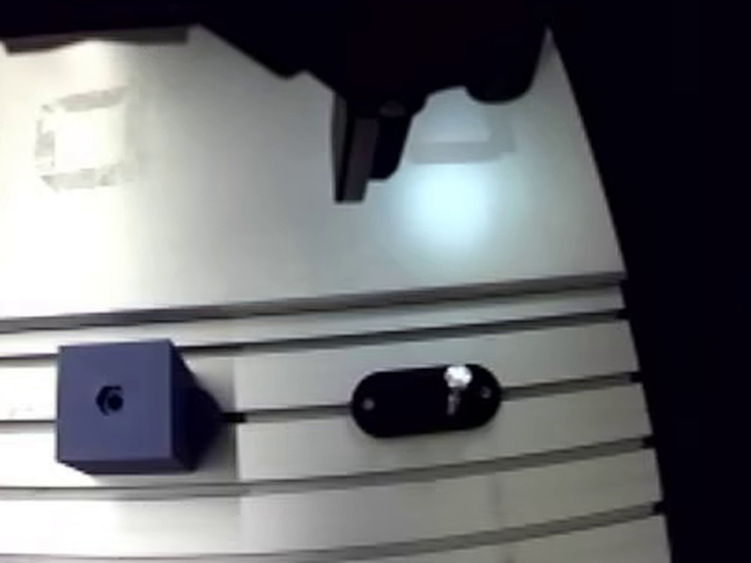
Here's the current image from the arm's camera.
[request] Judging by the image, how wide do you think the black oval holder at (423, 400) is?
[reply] Measured across, the black oval holder at (423, 400) comes to 5 cm.
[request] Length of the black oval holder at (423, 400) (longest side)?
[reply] Measured along its longest side, the black oval holder at (423, 400) is about 11 cm.
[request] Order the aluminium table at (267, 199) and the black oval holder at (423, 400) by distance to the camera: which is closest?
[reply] Of the aluminium table at (267, 199) and the black oval holder at (423, 400), the lower depth value goes to the black oval holder.
